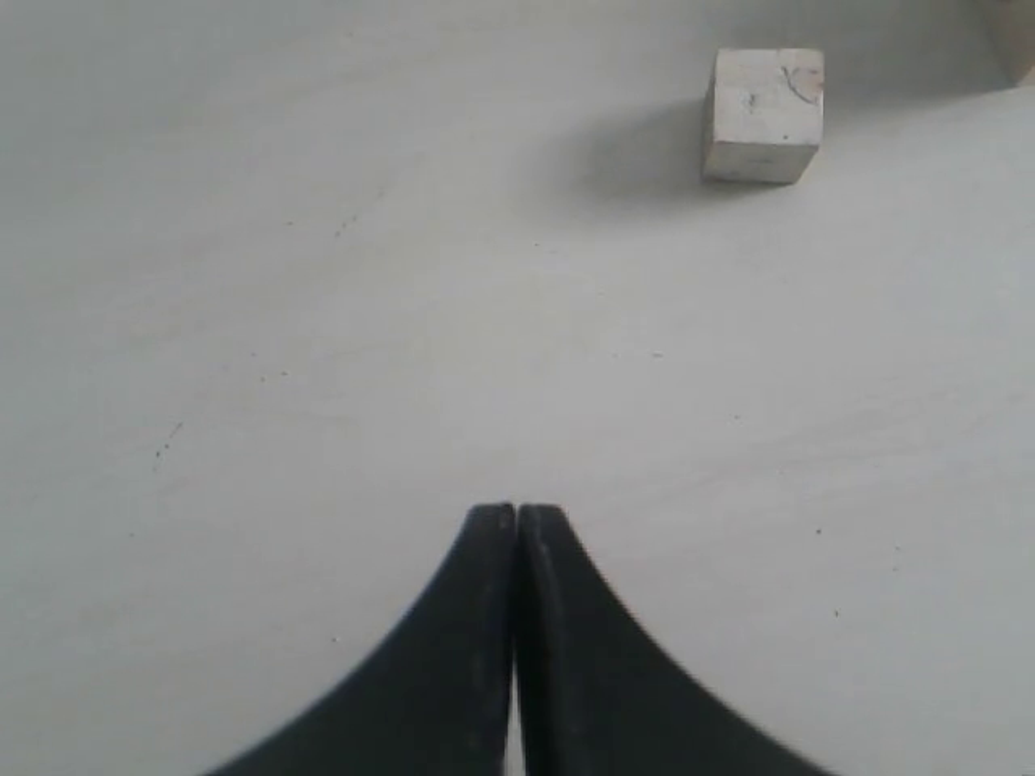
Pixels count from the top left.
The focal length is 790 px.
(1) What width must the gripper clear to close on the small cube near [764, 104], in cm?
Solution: Approximately 4.3 centimetres
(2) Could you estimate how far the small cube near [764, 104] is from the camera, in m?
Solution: Approximately 0.306 metres
